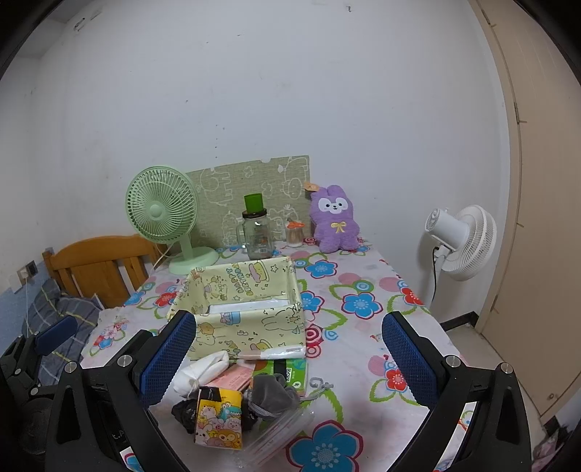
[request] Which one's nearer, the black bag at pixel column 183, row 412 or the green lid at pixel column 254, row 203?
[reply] I'd say the black bag.
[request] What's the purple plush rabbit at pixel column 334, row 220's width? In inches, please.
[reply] I'd say 4.8 in.
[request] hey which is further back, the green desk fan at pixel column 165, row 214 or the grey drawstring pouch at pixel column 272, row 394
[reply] the green desk fan
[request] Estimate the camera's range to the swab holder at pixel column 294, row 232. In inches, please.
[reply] 26.9 in or so.
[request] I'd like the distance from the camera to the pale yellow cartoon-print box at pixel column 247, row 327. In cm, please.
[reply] Depth: 28.7 cm.
